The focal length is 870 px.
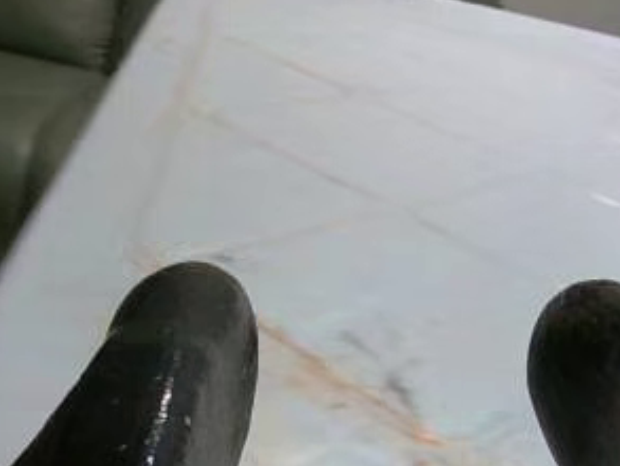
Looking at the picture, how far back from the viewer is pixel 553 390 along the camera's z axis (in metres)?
0.098

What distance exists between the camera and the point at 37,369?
222 millimetres

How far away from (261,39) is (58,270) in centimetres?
32.5

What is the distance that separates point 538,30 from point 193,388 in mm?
763

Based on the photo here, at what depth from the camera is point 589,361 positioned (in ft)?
0.292

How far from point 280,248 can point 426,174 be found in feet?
0.389

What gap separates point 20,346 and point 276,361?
0.070 metres

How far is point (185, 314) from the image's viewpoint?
0.086 meters

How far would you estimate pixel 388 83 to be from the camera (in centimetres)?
52.1

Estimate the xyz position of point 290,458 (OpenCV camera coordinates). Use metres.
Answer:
(-0.005, 0.056, 0.210)

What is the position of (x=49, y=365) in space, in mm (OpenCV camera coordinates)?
(-68, 35, 224)

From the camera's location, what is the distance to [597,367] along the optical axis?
0.285 ft

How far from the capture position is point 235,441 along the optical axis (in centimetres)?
9.6

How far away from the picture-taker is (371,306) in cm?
28.1

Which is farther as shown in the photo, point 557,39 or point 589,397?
point 557,39

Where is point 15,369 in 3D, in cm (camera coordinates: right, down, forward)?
(-7.6, 3.5, 22.0)

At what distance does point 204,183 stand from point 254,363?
23.9cm

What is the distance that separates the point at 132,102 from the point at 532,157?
0.687 feet

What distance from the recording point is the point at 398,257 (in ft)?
1.037
